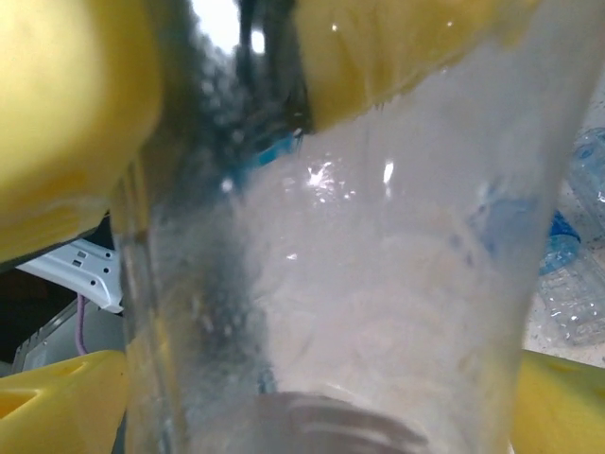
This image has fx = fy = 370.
Question: What's the as-the-crow-flies distance from the point at x=560, y=384 to the point at x=581, y=181? Report lengths in inches.
Answer: 15.2

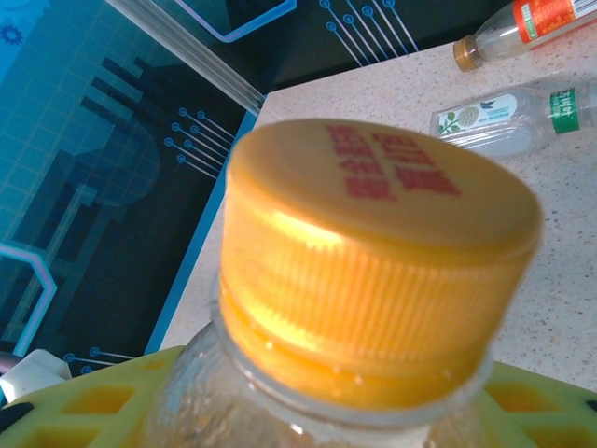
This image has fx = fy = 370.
Question: What's the as-the-crow-flies distance from the point at x=489, y=138 to the point at x=260, y=330? Report lengths in inches.
Answer: 15.1

